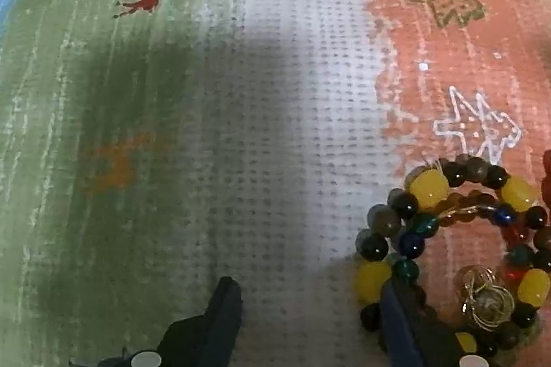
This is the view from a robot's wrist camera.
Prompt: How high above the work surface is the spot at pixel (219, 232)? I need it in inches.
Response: around 0.0 inches

